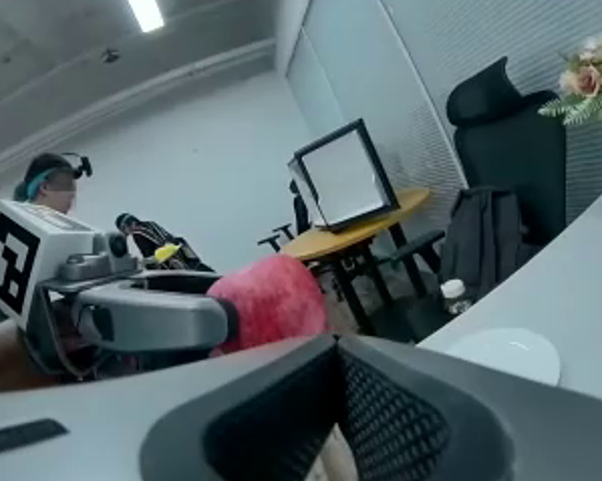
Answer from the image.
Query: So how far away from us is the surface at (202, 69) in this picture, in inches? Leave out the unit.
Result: 122.4
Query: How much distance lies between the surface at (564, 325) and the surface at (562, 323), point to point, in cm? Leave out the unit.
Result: 0.6
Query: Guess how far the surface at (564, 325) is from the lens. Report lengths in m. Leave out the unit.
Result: 0.292
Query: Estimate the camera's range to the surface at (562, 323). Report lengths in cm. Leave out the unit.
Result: 29.8
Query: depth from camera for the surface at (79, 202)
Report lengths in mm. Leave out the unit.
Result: 3389
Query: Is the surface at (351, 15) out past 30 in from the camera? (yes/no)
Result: yes
